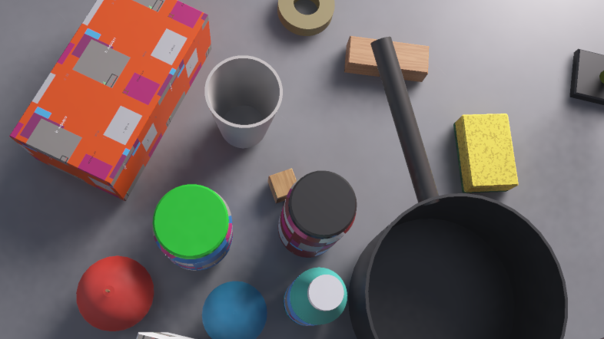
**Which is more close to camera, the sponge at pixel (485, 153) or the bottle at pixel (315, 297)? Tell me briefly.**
The bottle is closer to the camera.

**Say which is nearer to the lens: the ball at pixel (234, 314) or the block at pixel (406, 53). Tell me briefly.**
The ball is nearer the lens.

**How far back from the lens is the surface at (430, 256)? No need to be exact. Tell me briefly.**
It's about 718 mm away.

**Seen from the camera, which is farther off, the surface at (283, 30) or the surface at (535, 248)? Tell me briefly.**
The surface at (283, 30), it's more distant.

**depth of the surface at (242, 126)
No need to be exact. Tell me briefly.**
Looks like 624 mm.

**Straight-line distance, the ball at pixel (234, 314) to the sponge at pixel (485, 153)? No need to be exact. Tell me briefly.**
I get 338 mm.

